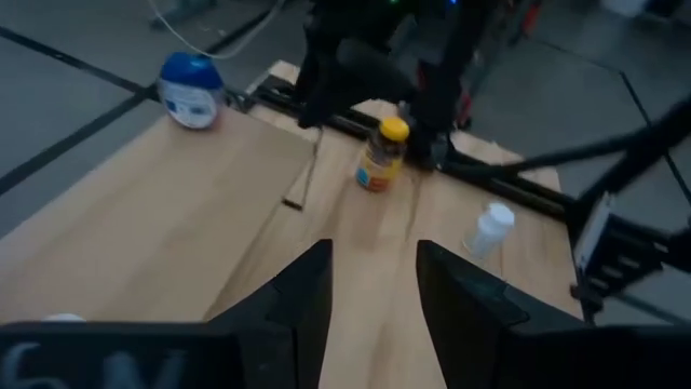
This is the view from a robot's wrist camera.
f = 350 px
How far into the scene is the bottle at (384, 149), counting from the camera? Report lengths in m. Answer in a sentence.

Relative to the camera, the bottle at (384, 149) sits at a depth of 0.607m.

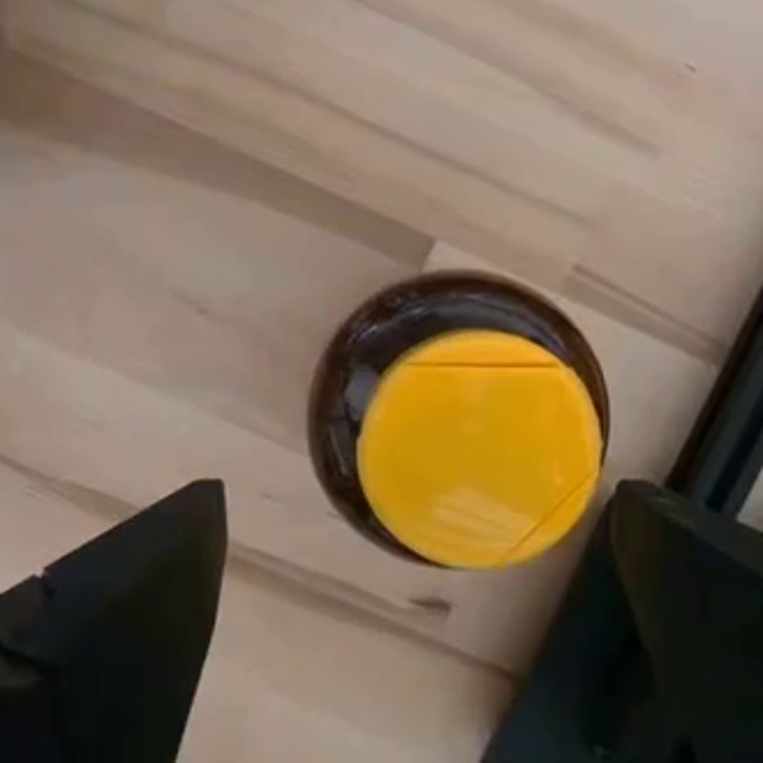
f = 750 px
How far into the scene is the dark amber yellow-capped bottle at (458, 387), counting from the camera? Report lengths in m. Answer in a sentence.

Relative to the camera, the dark amber yellow-capped bottle at (458, 387) sits at a depth of 0.145m.

